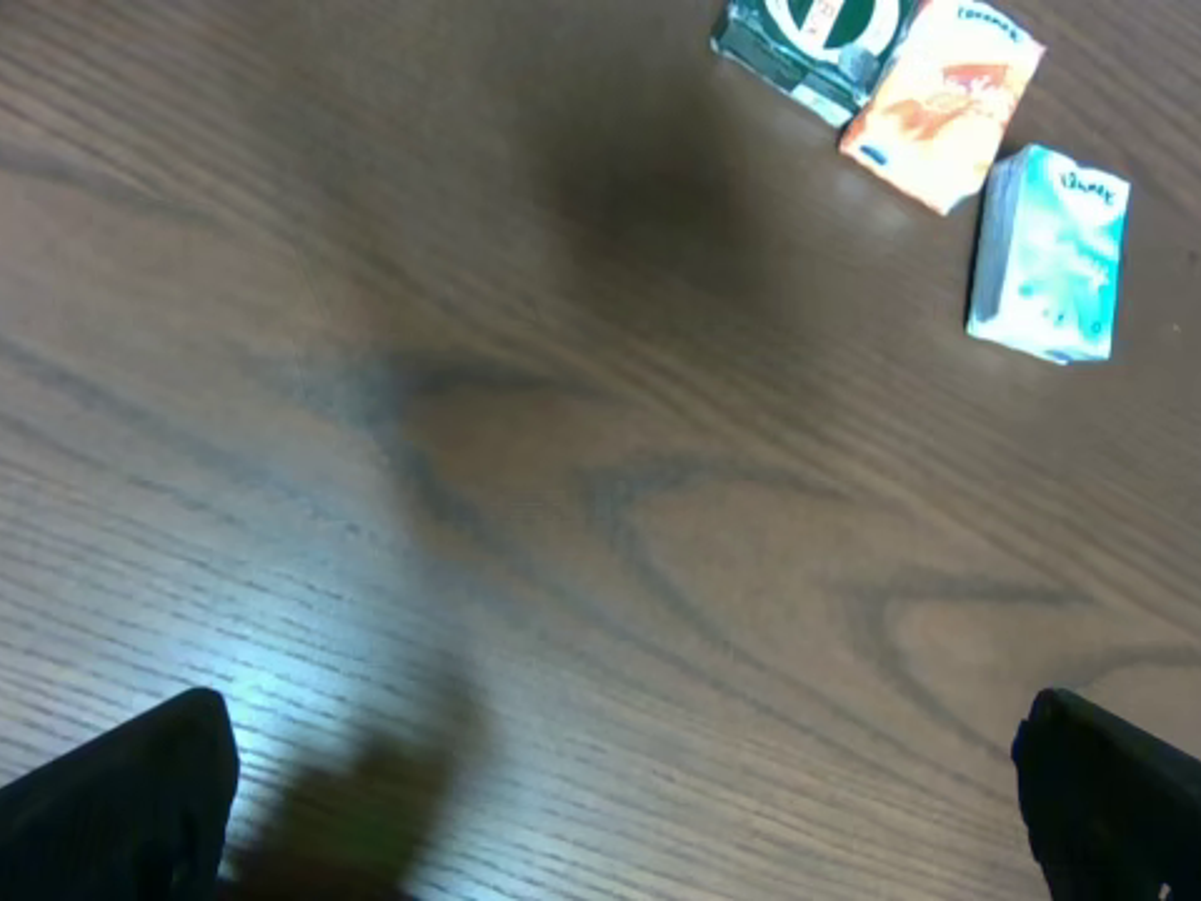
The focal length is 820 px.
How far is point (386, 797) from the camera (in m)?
0.261
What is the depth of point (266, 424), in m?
0.258
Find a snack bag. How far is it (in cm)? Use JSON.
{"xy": [927, 128], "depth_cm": 30.1}
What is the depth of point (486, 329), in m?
0.278
